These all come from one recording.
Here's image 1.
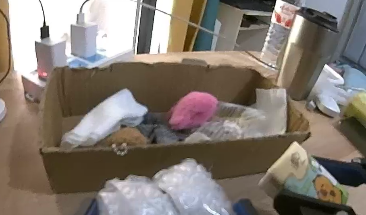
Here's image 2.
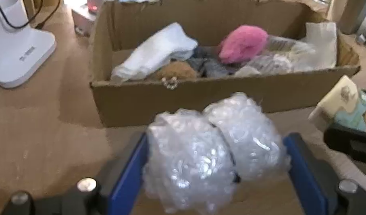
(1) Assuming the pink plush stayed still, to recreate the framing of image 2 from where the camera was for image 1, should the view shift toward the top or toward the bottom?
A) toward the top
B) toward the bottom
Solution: B)
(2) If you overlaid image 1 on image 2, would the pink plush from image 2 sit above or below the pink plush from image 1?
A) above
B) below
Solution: A)
